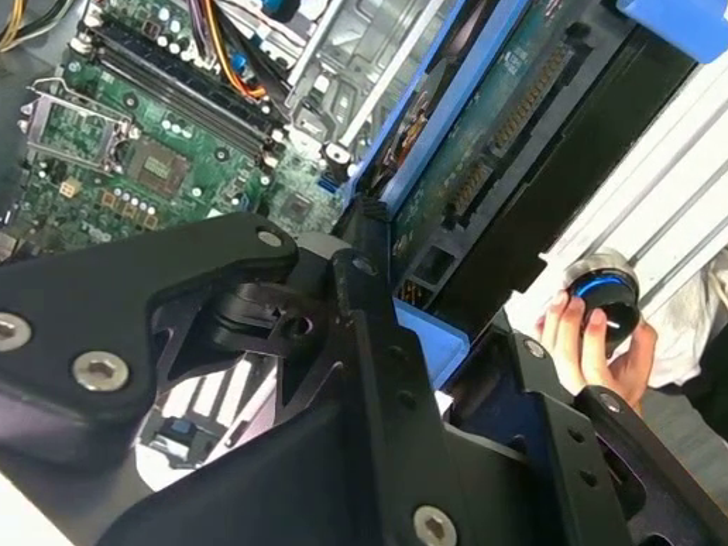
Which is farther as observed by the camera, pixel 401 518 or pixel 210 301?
pixel 210 301

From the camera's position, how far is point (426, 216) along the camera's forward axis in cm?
12.9

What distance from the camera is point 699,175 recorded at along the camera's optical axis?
1.483 ft

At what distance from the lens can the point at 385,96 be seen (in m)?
0.282

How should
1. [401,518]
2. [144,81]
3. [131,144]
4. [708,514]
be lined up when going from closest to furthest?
1. [401,518]
2. [708,514]
3. [144,81]
4. [131,144]

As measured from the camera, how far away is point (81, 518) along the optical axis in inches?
2.41

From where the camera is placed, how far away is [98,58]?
0.401 meters

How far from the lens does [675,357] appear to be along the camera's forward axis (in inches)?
30.18

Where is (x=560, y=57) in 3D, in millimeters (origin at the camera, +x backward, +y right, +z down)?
(-104, 37, -40)

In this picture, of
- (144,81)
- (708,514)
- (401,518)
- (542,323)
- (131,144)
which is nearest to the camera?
(401,518)

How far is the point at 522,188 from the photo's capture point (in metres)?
0.114

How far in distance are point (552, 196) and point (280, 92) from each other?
0.895ft

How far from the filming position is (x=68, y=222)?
47.6 cm

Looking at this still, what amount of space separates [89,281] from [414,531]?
5.5 cm

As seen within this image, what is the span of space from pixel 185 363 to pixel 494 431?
0.196 feet

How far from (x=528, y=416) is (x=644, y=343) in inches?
17.41

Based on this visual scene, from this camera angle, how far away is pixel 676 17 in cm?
9.2

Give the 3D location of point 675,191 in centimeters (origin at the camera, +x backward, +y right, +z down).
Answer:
(-46.0, 26.0, -6.8)

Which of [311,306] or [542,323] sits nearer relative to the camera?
[311,306]

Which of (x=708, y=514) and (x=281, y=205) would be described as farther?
(x=281, y=205)

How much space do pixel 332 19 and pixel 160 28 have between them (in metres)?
0.180

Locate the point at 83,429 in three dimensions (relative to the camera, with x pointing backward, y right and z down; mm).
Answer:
(-62, -31, 17)

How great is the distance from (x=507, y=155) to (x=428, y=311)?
3.9 centimetres
